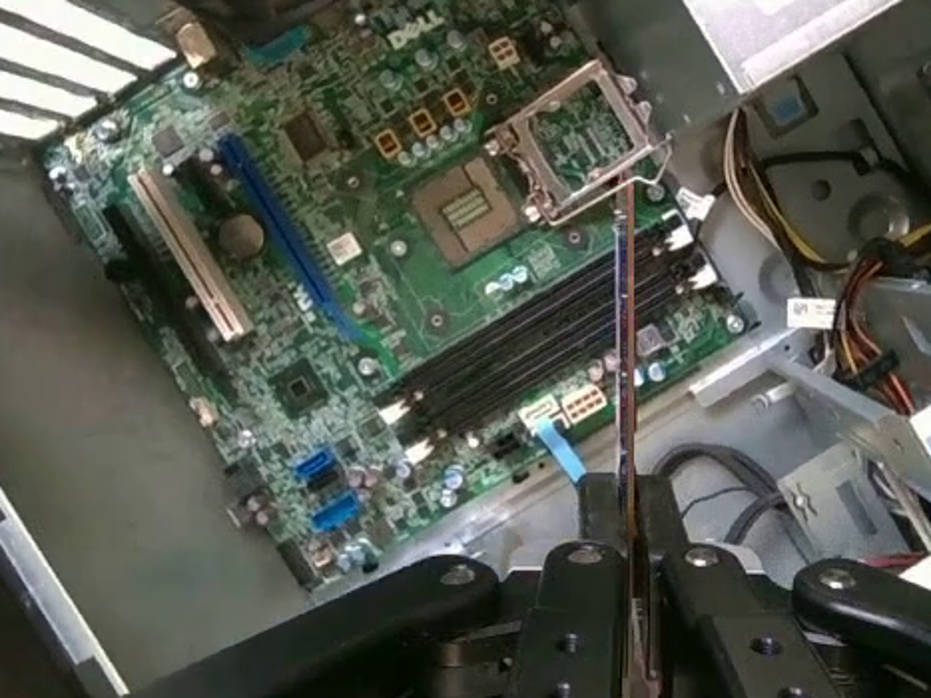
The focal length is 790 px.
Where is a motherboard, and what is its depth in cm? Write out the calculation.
Position in the image: (373, 296)
Edge pixels: (173, 374), (637, 120)
Span in pixels = √((637 - 173)² + (374 - 120)²) = 529 px
Real span ≈ 24.3 cm
Depth = focal length × real span / span in pixels = 790 × 24.3 / 529 = 36.3 cm
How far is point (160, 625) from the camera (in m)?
0.276
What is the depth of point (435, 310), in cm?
36.7
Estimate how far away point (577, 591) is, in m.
0.107
